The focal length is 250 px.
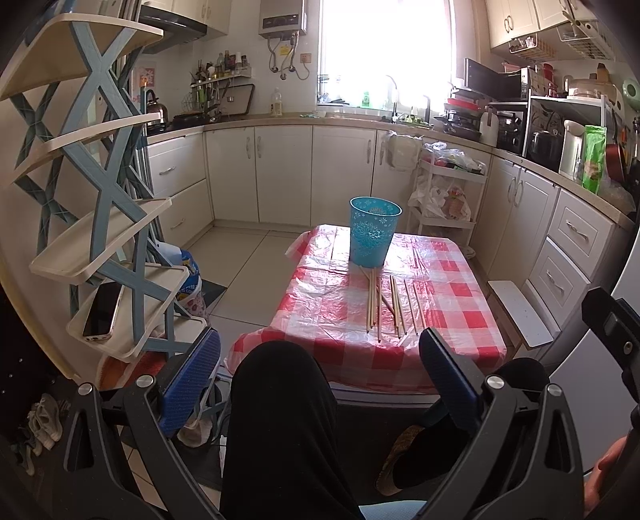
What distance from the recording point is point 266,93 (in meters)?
1.62

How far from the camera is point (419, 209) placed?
1.27 meters

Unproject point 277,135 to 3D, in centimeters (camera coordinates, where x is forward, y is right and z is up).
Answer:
(134.3, -24.5, 75.2)

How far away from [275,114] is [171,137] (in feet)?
2.85

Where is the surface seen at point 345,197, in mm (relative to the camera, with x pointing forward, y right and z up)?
(1495, 168, 393)

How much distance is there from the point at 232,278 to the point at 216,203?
705 millimetres

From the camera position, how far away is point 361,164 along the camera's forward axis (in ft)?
4.47

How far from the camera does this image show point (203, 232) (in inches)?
64.63

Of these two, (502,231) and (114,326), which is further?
(502,231)

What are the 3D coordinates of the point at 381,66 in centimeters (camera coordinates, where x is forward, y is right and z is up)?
(145.9, 49.9, 153.2)

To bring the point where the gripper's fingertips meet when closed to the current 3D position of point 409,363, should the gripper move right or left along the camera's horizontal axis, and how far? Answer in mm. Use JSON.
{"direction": "right", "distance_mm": 170}

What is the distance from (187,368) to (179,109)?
2339mm

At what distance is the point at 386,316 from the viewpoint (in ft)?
1.63

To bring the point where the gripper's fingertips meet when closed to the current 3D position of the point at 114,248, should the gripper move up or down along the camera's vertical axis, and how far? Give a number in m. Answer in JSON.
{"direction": "up", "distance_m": 0.051}

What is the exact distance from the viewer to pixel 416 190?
48.14 inches

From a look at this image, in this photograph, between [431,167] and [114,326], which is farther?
[431,167]

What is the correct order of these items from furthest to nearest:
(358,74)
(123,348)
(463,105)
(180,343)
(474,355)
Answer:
(358,74), (463,105), (180,343), (474,355), (123,348)

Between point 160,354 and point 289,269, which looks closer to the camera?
point 160,354

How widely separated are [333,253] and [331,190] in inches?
34.82

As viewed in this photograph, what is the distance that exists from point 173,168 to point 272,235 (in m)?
0.81

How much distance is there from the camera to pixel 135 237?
0.31 meters

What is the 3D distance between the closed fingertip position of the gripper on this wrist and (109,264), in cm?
30.9

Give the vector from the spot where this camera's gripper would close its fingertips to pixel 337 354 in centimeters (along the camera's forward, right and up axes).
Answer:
(29.8, 3.4, -13.8)

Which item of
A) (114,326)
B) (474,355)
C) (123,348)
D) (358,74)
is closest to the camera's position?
(123,348)

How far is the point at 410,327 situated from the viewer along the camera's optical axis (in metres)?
0.47

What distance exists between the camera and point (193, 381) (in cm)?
8.0

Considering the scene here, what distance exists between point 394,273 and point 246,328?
26.59 inches
